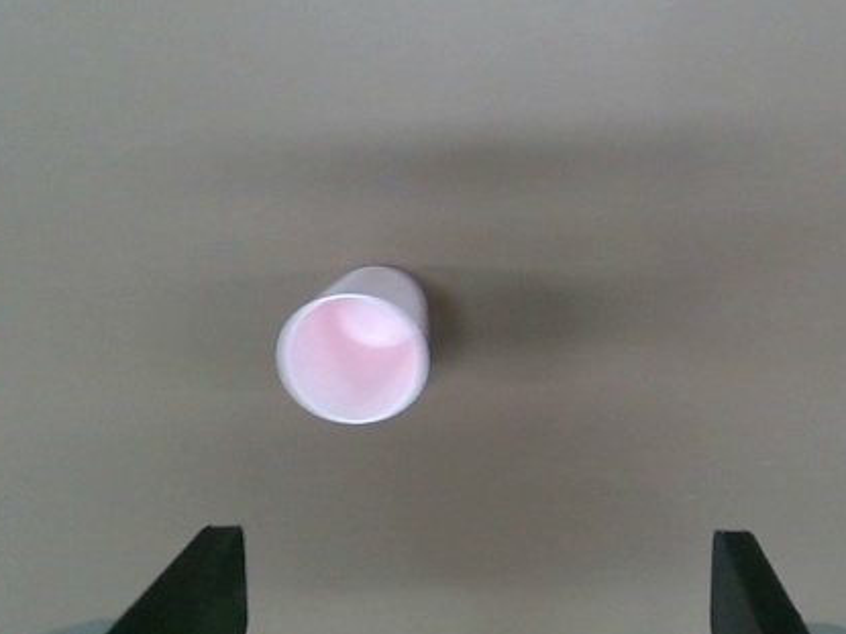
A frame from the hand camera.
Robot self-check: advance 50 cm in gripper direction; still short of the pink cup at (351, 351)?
nope
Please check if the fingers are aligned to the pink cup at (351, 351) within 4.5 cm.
nope
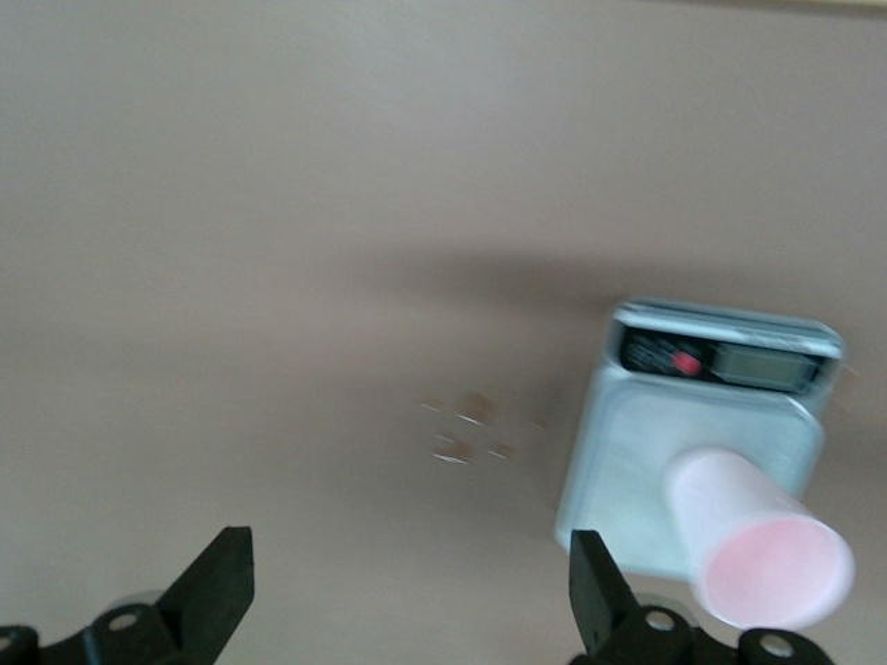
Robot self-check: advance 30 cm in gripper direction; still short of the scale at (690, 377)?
nope
